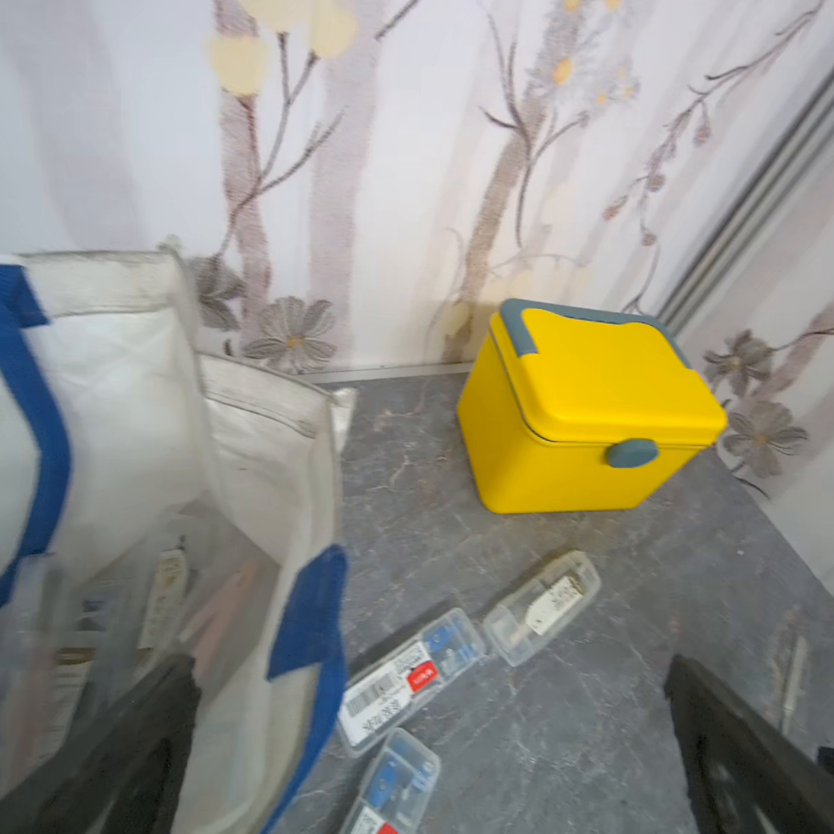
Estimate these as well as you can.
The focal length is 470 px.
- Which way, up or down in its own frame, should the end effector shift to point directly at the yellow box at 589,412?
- You'd move down.
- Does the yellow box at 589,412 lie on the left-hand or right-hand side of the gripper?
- right
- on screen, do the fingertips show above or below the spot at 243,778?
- The fingertips appear above the spot at 243,778 in the 2D image.
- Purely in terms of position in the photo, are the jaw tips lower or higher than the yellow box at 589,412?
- The jaw tips are lower in the photo.
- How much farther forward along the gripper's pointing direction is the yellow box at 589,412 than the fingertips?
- About 27.7 centimeters along the axis.
